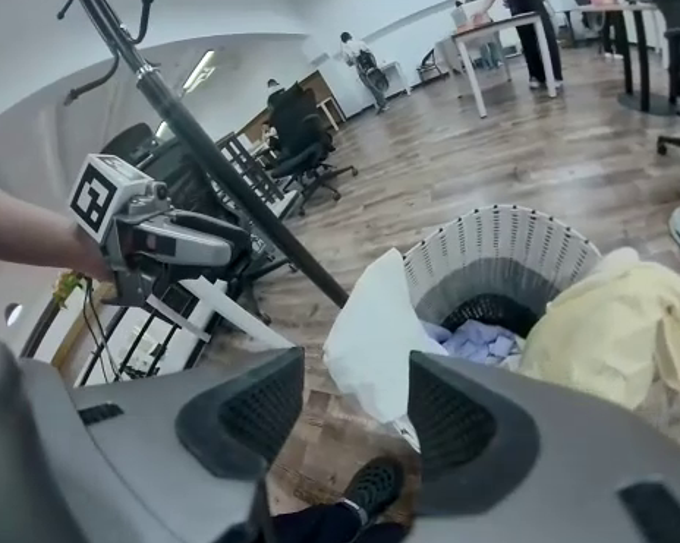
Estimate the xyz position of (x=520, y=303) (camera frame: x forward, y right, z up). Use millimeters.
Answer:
(462, 455, -93)

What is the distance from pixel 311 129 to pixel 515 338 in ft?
6.55

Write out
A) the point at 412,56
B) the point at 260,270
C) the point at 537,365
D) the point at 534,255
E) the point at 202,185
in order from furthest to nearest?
the point at 412,56 > the point at 260,270 > the point at 202,185 > the point at 534,255 > the point at 537,365

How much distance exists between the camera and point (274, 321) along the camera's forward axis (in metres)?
1.20

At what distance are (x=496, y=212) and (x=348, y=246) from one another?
0.95 meters

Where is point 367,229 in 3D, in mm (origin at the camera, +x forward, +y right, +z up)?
(1293, 161, 253)

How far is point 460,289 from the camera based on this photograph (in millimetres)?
526

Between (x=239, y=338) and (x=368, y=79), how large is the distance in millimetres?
4272

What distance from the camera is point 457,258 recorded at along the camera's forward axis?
45.8 centimetres

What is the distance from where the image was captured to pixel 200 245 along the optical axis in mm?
196

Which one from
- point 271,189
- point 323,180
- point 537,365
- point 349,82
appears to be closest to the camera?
point 537,365

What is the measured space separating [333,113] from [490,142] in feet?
14.62

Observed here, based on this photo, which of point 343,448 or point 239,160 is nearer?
point 343,448

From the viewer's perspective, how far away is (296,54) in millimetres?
3401

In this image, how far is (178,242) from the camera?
0.19 metres

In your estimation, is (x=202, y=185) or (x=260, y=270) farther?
(x=260, y=270)

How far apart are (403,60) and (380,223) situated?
14.500 ft

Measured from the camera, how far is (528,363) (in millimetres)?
292

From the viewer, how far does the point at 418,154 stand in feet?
5.14

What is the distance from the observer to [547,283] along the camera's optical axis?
34.0 cm

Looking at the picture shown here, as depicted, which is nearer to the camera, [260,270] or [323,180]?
[260,270]

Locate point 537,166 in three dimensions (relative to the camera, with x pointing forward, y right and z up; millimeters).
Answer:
(821, 1028, 529)

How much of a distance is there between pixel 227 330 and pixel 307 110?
1948 millimetres
